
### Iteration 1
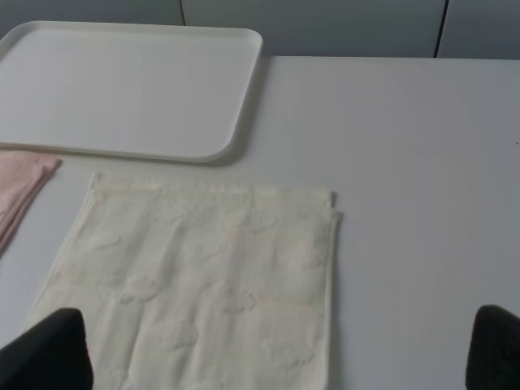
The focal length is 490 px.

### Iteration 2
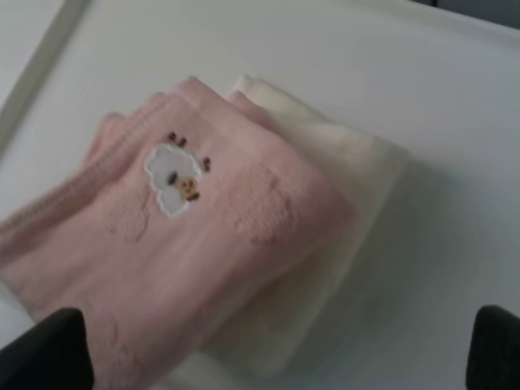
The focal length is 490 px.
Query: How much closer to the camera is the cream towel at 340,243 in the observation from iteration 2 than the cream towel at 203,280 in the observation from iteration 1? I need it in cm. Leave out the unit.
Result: 14.8
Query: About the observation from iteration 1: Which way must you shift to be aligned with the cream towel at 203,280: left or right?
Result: left
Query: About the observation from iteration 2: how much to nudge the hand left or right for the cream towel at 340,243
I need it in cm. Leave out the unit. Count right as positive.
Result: 3.9
